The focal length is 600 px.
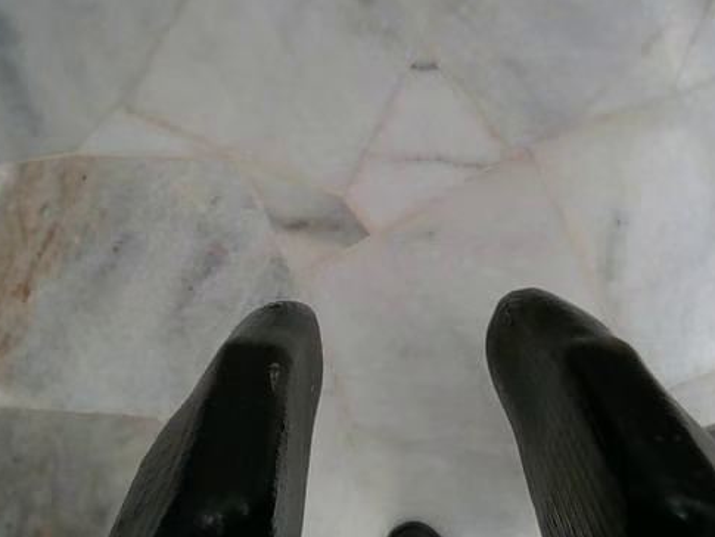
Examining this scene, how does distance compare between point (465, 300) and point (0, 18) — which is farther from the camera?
point (0, 18)

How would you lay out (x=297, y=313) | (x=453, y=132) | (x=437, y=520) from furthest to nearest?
(x=453, y=132)
(x=437, y=520)
(x=297, y=313)

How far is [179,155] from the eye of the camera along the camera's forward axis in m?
0.800

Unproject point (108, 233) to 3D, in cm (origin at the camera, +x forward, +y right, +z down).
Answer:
(78.2, -32.6, -4.5)

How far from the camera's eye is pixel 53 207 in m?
0.800

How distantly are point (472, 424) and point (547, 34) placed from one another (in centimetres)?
52.3

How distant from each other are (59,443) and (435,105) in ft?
2.090

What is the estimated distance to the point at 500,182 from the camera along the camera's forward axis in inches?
29.61

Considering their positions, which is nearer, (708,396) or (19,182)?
(708,396)

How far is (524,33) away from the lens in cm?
80.4

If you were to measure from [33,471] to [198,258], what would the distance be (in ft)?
1.072

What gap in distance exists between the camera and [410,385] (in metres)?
0.705

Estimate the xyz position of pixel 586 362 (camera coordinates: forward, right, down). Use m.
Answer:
(0.072, 0.028, 0.011)

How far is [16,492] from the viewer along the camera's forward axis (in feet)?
2.367

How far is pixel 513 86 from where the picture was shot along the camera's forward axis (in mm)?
783

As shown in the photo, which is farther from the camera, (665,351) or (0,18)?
(0,18)

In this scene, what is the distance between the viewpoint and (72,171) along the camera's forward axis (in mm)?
811

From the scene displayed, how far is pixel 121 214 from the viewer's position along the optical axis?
78.7 centimetres

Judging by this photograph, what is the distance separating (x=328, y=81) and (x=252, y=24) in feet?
0.479

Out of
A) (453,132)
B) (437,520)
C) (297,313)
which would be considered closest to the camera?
(297,313)

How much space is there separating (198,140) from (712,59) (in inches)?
27.07

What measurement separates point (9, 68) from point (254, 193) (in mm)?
422

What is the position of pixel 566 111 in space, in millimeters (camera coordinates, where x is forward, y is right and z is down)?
(770, 271, -203)
